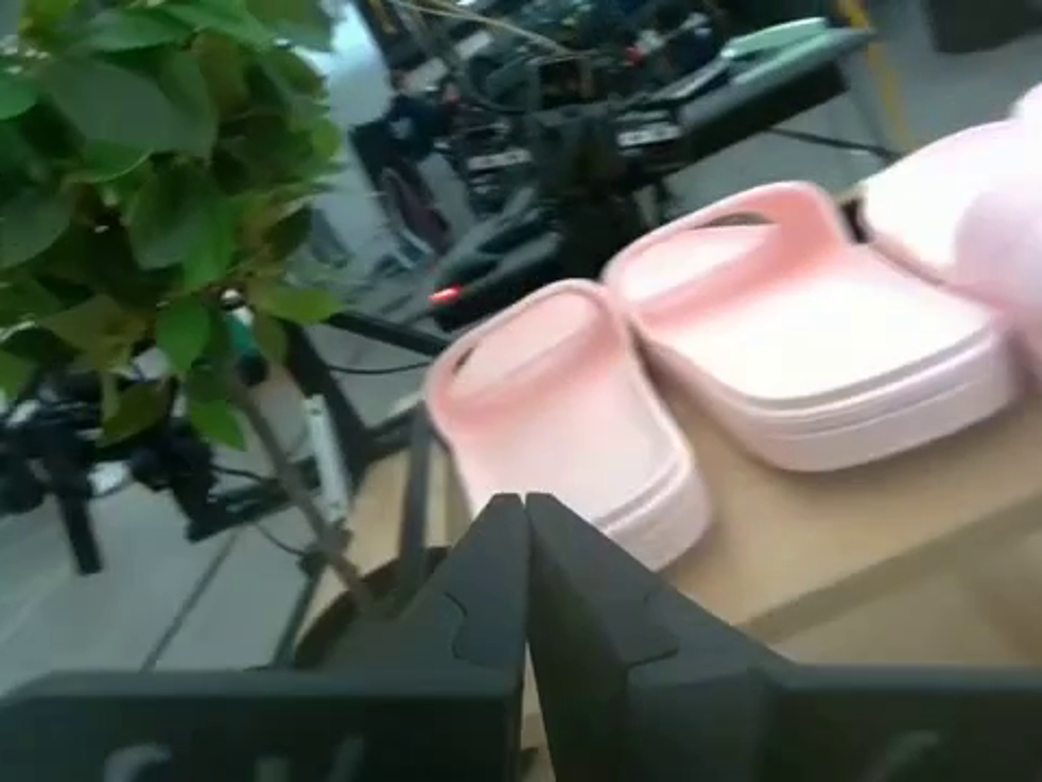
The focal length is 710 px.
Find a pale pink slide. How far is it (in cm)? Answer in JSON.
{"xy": [548, 411], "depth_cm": 29.0}
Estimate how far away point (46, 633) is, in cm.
359.4
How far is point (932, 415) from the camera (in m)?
0.189
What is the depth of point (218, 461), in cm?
104.6
